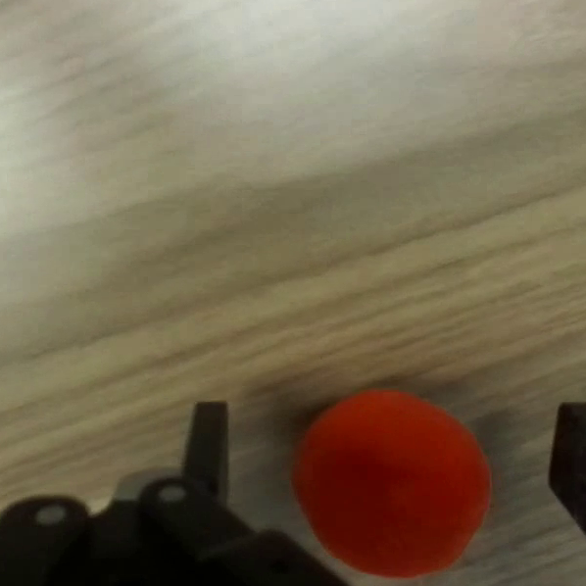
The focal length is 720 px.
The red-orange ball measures 0.043 metres across.
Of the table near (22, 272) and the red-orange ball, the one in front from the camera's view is the red-orange ball.
